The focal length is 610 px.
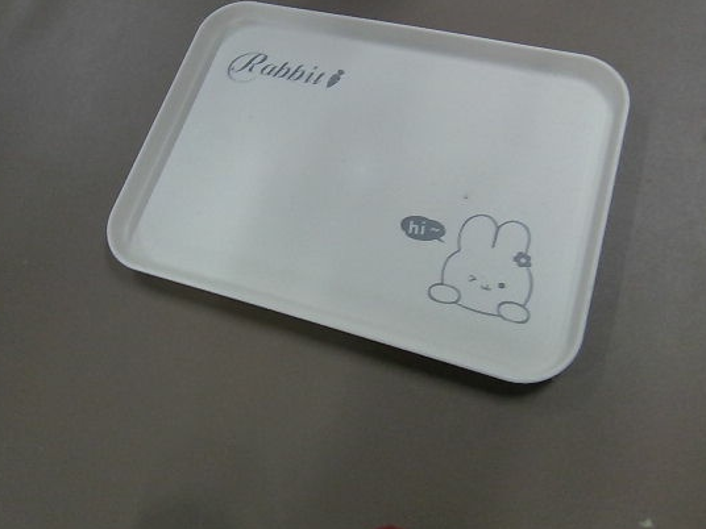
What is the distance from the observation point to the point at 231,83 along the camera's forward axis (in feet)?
1.454

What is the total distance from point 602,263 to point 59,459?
0.346m

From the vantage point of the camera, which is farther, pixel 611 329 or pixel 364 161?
pixel 364 161

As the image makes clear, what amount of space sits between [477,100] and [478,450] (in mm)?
225

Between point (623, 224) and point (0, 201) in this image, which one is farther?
point (0, 201)

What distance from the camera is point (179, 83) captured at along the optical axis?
17.31 inches

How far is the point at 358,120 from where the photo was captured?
418mm

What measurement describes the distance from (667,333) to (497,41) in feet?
0.712

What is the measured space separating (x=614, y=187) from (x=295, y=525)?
10.80 inches

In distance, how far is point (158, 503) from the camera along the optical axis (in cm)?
35.3

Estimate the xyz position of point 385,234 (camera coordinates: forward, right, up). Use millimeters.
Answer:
(387, 20, 19)

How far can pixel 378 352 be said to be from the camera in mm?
365

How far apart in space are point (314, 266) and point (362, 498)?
0.457ft

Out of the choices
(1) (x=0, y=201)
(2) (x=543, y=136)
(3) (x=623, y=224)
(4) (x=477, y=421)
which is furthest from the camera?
(1) (x=0, y=201)

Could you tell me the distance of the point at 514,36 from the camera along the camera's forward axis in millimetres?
423

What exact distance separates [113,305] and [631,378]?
1.042ft

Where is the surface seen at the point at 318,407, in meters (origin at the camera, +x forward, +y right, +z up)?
(0.359, -0.020, -0.084)

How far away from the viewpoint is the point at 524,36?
0.422 metres

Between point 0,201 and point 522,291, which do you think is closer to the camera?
point 522,291

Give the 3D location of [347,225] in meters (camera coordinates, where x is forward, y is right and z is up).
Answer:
(0.393, -0.004, 0.025)

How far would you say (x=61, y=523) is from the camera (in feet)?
1.171

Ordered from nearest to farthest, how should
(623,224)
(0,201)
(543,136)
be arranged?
(623,224), (543,136), (0,201)

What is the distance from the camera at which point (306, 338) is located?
14.71 inches
